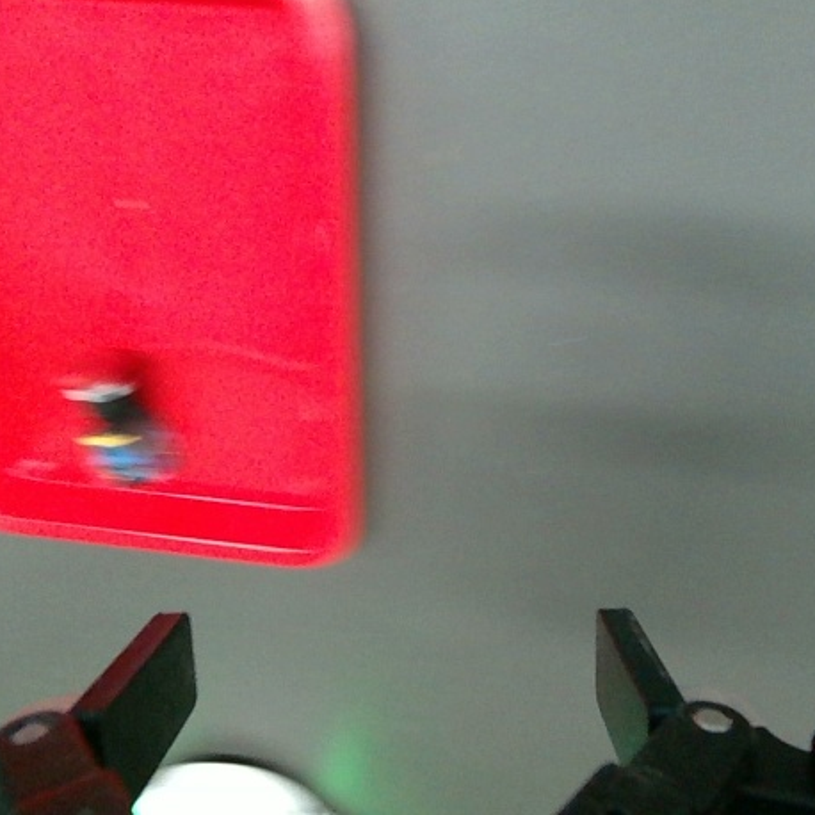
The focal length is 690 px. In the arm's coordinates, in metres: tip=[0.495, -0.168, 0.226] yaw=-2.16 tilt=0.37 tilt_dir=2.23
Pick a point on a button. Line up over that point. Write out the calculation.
Button: at (118, 431)
Spot straight below the gripper: (474, 325)
Error right in the image ≈ -0.207 m
Error up in the image ≈ -0.060 m
Image right, in the arm's axes = (cos(yaw), sin(yaw)) = (cos(-2.16), sin(-2.16)) = (-0.556, -0.831)
Image up, in the arm's axes = (-sin(yaw), cos(yaw)) = (0.831, -0.556)
Move = error right × image right + error up × image up = -0.207 × (-0.556, -0.831) + (-0.060) × (0.831, -0.556) = (0.065, 0.205) m
Goal = tip + move = (0.495, -0.168) + (0.065, 0.205) = (0.560, 0.037) m
Length of the move = √(0.065² + 0.205²) = 0.215 m
Lined up to begin with (within 0.02 m)? 0.215 ≥ 0.02, so no
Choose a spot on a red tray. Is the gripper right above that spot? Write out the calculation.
Red tray: at (100, 175)
Spot straight below the gripper: (474, 325)
Error right in the image ≈ -0.198 m
Error up in the image ≈ 0.080 m
Image right, in the arm's axes = (cos(yaw), sin(yaw)) = (cos(-2.16), sin(-2.16)) = (-0.556, -0.831)
Image up, in the arm's axes = (-sin(yaw), cos(yaw)) = (0.831, -0.556)
Move = error right × image right + error up × image up = -0.198 × (-0.556, -0.831) + 0.080 × (0.831, -0.556) = (0.177, 0.120) m
Goal = tip + move = (0.495, -0.168) + (0.177, 0.120) = (0.672, -0.048) m
Length of the move = √(0.177² + 0.120²) = 0.214 m
Lined up (within 0.02 m)? 0.214 ≥ 0.02, so no
